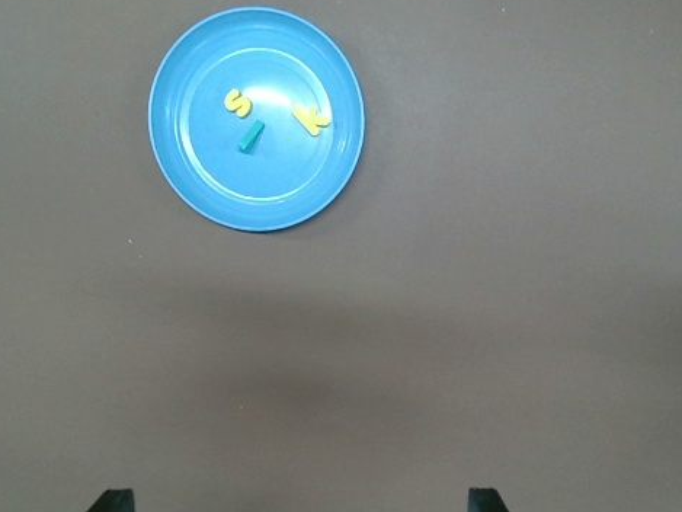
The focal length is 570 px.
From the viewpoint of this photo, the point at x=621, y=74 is 52.6 centimetres away.
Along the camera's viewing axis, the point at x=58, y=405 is 58.5 centimetres out.
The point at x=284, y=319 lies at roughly 56.6 centimetres from the camera.
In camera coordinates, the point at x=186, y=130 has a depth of 53.5 centimetres.
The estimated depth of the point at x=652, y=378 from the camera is 56.3 centimetres.
